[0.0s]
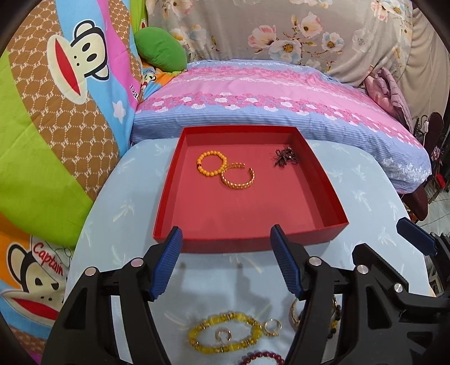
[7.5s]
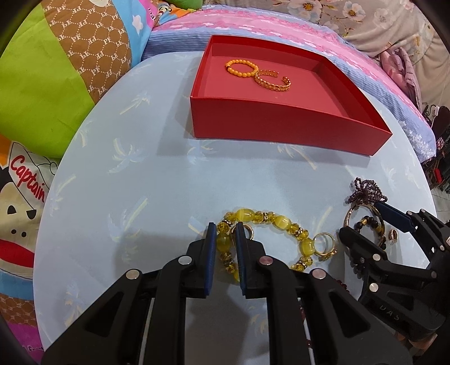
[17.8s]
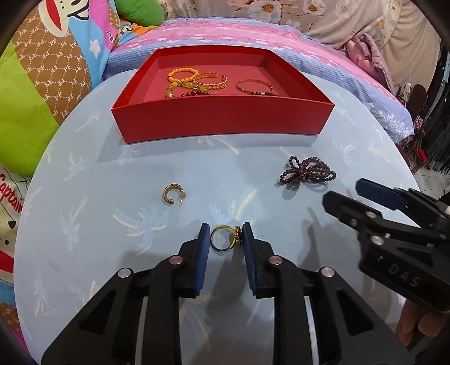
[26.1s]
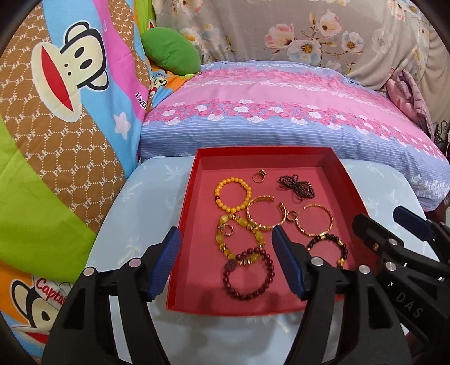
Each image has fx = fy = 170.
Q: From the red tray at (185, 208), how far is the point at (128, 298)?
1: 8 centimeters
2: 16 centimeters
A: 2
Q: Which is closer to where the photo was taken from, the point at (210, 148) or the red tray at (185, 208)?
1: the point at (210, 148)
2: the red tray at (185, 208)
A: 2
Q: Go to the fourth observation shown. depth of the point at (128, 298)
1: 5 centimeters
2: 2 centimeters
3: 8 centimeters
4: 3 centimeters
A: 1
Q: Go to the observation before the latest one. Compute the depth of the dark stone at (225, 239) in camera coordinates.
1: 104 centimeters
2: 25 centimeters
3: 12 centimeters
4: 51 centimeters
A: 3
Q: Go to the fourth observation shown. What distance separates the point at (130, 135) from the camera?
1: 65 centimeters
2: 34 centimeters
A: 2
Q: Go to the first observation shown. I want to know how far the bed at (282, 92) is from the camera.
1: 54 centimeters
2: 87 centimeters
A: 1
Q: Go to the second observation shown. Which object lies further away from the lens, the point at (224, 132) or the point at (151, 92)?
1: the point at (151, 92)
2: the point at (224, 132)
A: 1
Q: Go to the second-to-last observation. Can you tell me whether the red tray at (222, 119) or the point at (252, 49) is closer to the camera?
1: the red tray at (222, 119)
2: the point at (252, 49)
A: 1
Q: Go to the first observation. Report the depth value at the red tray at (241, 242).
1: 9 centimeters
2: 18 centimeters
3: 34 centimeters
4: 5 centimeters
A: 2
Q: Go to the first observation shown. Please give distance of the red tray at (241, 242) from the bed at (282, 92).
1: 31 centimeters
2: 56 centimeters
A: 2
